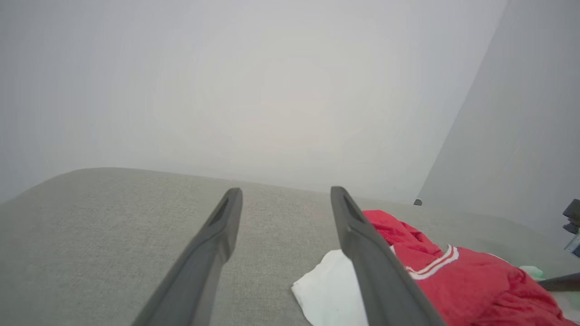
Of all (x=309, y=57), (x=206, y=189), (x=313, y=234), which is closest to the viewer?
(x=313, y=234)

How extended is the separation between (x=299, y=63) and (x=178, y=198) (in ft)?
1.254

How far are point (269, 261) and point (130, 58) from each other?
0.510m

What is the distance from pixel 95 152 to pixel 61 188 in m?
0.232

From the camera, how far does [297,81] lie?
1.739 ft

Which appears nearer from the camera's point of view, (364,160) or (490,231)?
(490,231)

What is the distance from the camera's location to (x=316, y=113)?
1.870 feet

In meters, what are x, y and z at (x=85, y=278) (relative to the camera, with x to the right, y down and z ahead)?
(-0.211, 0.127, 0.216)

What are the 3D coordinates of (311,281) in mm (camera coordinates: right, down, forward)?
(23, 132, 229)

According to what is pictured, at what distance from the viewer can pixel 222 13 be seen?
0.452 meters

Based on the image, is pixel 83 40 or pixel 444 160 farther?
pixel 444 160

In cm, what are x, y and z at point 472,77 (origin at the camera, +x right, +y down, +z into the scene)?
(48.7, -21.1, 57.2)

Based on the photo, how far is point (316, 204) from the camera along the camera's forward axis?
37.3cm

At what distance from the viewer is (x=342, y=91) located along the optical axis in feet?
1.815

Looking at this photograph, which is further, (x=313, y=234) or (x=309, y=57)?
(x=309, y=57)

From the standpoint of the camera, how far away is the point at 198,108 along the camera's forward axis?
531mm

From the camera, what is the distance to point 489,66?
0.551 m

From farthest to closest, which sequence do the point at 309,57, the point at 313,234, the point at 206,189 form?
the point at 309,57
the point at 206,189
the point at 313,234

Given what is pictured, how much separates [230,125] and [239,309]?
0.428 meters

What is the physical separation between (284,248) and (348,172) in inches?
16.89

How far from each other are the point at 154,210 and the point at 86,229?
0.081 m

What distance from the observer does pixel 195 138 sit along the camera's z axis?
1.844 feet

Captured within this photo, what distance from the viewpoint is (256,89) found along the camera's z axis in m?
0.528
